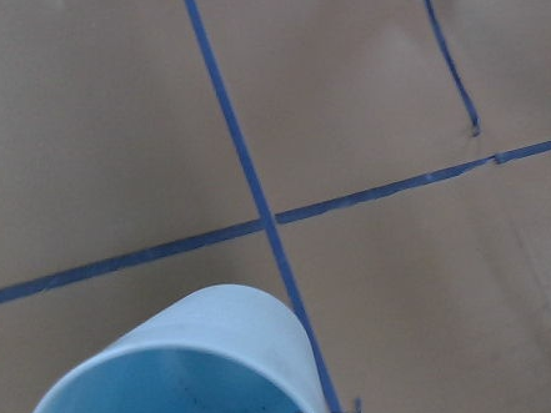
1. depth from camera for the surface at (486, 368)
485 millimetres
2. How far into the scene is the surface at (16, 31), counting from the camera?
464 millimetres
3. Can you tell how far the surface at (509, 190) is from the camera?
564 millimetres
